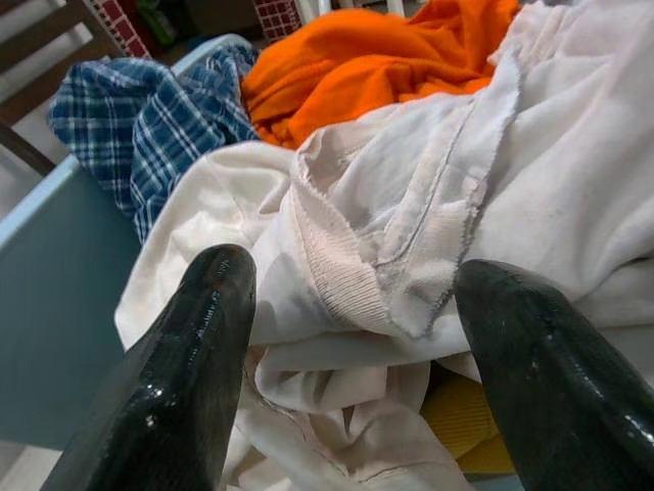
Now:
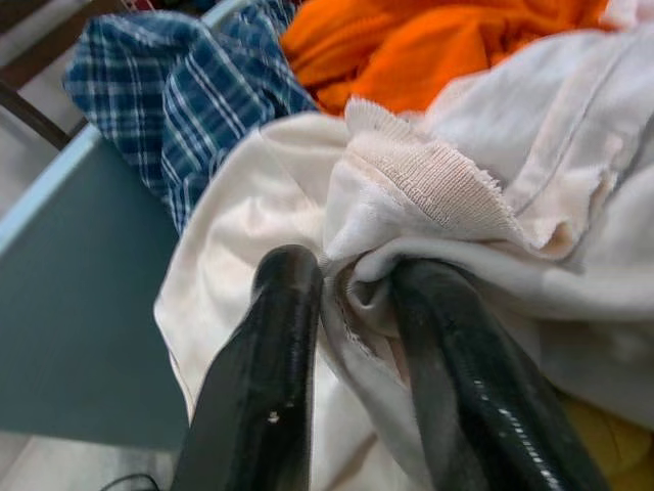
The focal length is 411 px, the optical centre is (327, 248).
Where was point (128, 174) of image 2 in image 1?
[103, 198]
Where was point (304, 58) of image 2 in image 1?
[260, 97]
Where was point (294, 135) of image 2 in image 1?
[233, 158]
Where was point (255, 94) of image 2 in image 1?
[210, 127]
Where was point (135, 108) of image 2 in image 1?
[111, 140]
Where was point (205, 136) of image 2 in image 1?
[167, 163]
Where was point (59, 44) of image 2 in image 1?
[54, 83]
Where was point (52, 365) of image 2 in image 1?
[24, 372]
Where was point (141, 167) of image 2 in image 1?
[115, 192]
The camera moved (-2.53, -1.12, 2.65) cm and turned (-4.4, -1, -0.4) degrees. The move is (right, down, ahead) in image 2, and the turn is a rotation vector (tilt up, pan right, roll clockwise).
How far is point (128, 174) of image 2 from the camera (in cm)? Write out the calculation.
Same point in image 1: (103, 198)
Lens distortion: small
Corrected for the turn = (103, 198) rotated by (4.4, 1, 0.4) degrees = (110, 165)
Parallax in x = 110 - 128 = -18 px
Pixels from centre = 110 - 327 = -217 px
Depth = (focal length × move right - pixels from centre × move ahead) / parallax = (411 × (-2.53) - (-217) × 2.65) / (-18) = (-1039.83 - (-575.05)) / (-18) = -464.78 / (-18) = 25.8 cm
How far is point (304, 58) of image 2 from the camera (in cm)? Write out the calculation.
Same point in image 1: (260, 97)
Lens distortion: small
Corrected for the turn = (260, 97) rotated by (4.4, 1, 0.4) degrees = (267, 60)
Parallax in x = 267 - 304 = -37 px
Pixels from centre = 267 - 327 = -60 px
Depth = (focal length × move right - pixels from centre × move ahead) / parallax = (411 × (-2.53) - (-60) × 2.65) / (-37) = (-1039.83 - (-159)) / (-37) = -880.83 / (-37) = 23.8 cm
